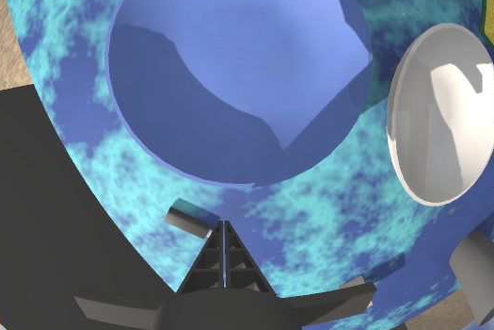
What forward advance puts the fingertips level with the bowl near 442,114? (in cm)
0.6 centimetres.
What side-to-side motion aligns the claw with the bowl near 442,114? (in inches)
7.0 inches right.
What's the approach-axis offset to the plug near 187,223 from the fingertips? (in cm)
3.0 centimetres.
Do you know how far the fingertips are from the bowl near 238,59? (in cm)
10.5 centimetres.
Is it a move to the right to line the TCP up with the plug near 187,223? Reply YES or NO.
NO.
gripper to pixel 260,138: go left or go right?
Right.
